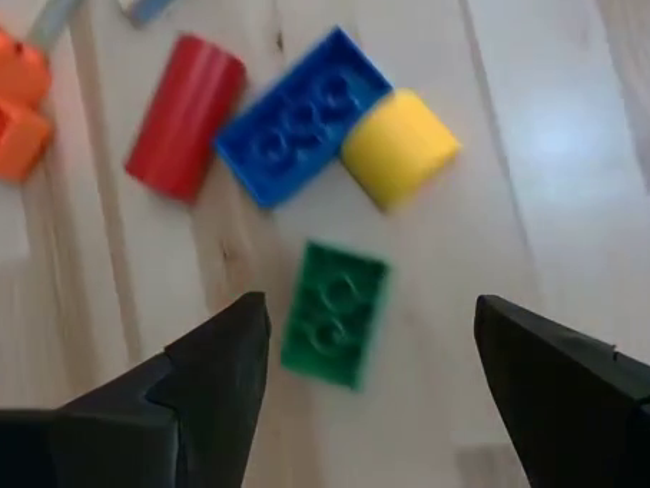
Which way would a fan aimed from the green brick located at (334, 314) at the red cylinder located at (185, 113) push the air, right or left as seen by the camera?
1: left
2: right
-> 1
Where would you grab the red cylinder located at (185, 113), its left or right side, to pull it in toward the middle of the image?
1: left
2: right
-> 2
